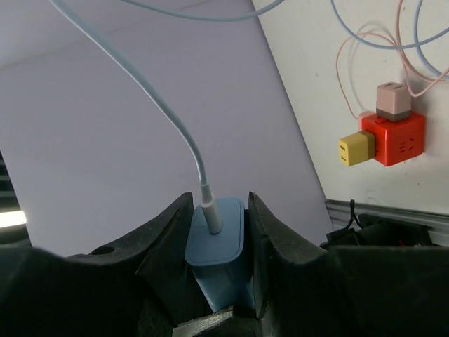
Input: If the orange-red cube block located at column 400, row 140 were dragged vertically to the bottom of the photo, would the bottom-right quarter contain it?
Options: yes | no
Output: yes
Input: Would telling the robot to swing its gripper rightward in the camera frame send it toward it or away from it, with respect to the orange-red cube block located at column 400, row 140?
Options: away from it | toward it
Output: toward it
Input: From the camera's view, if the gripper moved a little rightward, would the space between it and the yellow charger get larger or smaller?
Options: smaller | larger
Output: smaller
